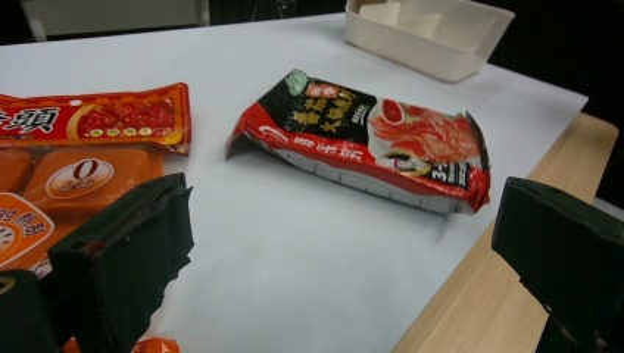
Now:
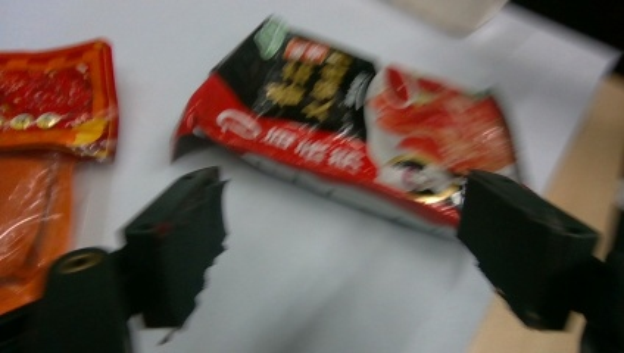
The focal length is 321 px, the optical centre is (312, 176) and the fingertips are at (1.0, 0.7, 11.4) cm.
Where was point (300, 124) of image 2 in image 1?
[319, 134]
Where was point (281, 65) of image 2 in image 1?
[305, 99]
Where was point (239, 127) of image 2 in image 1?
[274, 135]
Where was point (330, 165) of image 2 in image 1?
[340, 156]
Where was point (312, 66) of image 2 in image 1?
[328, 99]
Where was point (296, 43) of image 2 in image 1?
[315, 84]
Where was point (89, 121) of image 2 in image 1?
[172, 132]
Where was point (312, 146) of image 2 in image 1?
[328, 147]
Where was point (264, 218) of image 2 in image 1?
[292, 194]
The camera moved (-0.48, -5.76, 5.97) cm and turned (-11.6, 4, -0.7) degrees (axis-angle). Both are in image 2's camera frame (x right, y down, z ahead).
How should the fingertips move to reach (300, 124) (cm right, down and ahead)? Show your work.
Match in image 1: (319, 134)
Lens distortion: small
With the camera's turn undone = (319, 134) rotated by (11.6, -4, 0.7) degrees = (297, 65)
Parallax in y = 65 - 124 = -59 px
Pixels from centre = 65 - 176 = -111 px
Depth = (focal length * move down - pixels from centre * move ahead) / parallax = (321 * (-5.76) - (-111) * 5.97) / (-59) = (-1848.96 - (-662.67)) / (-59) = -1186.29 / (-59) = 20.1 cm
Right of the camera = (x - centre x) * depth / focal length = (300 - 312) * 20.1 / 321 = -0.8 cm
Down from the camera = (y - centre y) * depth / focal length = (124 - 176) * 20.1 / 321 = -3.3 cm
Offset = (right, down, depth) - fingertips = (-0.8, -3.3, 20.1) - (1.0, 0.7, 11.4) = (-1.8, -4.0, 8.7) cm
Between the fingers? no
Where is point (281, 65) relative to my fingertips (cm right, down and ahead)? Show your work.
Match in image 1: (305, 99)
Lens distortion: small
With the camera's turn undone = (305, 99) rotated by (11.6, -4, 0.7) degrees = (283, 25)
Parallax in y = 25 - 65 = -40 px
Pixels from centre = 25 - 176 = -151 px
Depth = (focal length * move down - pixels from centre * move ahead) / parallax = (321 * (-5.76) - (-151) * 5.97) / (-40) = (-1848.96 - (-901.47)) / (-40) = -947.49 / (-40) = 23.7 cm
Right of the camera = (x - centre x) * depth / focal length = (281 - 312) * 23.7 / 321 = -2.3 cm
Down from the camera = (y - centre y) * depth / focal length = (65 - 176) * 23.7 / 321 = -8.2 cm
Offset = (right, down, depth) - fingertips = (-2.3, -8.2, 23.7) - (1.0, 0.7, 11.4) = (-3.3, -8.9, 12.3) cm
Between the fingers? no
